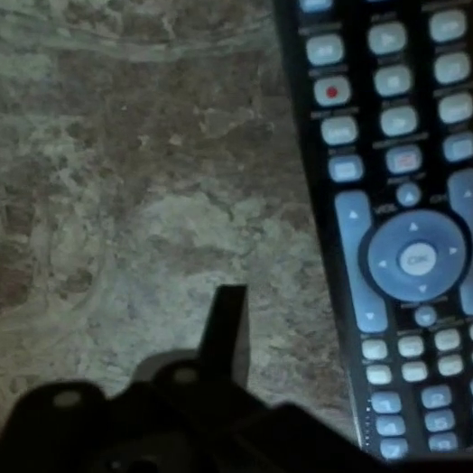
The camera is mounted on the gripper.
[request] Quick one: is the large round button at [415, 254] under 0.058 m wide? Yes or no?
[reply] yes
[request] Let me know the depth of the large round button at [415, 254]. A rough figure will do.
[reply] 0.16 m
